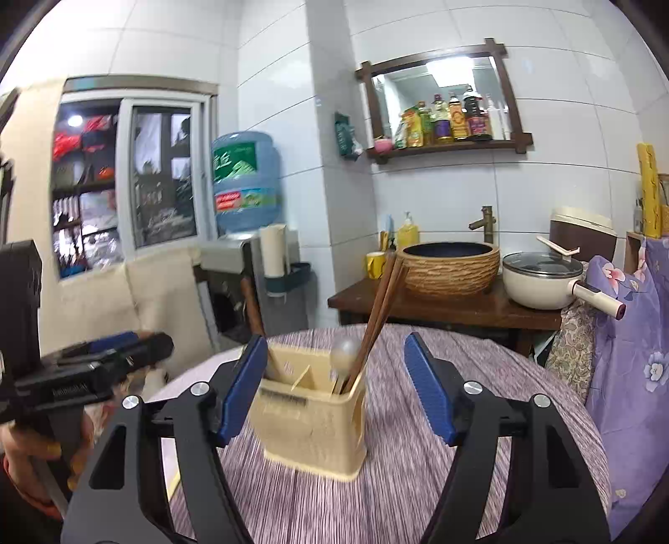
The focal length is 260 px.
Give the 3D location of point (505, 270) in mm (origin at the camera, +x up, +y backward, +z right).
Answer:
(1, -633, 496)

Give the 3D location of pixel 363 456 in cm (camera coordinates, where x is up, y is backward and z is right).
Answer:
(-23.3, -26.1, 3.6)

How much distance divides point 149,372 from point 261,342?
831 mm

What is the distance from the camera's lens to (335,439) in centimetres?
21.2

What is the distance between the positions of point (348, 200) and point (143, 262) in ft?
2.813

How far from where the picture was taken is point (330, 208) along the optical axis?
92.9 centimetres

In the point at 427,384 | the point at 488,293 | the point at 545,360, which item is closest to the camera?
the point at 427,384

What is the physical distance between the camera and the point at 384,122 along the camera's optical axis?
108.5 centimetres

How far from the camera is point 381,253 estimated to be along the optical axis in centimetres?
110.9

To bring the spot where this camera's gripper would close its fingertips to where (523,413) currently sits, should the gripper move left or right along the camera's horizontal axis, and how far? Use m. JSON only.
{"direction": "right", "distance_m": 0.061}

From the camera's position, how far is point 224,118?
101.4cm

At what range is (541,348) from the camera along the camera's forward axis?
53.9 cm

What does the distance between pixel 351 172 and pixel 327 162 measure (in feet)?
0.542

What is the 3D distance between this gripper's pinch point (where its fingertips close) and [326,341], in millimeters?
486

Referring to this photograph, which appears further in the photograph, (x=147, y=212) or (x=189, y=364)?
(x=189, y=364)

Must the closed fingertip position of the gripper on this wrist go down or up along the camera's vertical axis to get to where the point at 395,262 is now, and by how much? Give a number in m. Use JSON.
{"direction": "up", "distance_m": 0.044}

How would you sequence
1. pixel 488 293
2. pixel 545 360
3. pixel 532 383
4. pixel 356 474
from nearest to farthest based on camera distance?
pixel 356 474 → pixel 532 383 → pixel 545 360 → pixel 488 293

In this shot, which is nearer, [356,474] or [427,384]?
[427,384]

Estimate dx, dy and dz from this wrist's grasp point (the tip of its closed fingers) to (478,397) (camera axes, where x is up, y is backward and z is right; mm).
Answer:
(-6, 61, 47)

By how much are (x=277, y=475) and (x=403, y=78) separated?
4.682ft

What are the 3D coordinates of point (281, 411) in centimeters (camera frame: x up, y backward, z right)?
(-13.9, -22.4, -5.3)

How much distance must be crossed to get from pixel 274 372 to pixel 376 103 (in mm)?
1225

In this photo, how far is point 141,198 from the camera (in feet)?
2.627

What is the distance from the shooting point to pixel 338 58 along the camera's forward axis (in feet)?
3.022

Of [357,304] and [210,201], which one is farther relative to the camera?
[210,201]

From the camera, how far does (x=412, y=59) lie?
84.7 centimetres

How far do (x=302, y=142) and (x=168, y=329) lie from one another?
0.913 meters
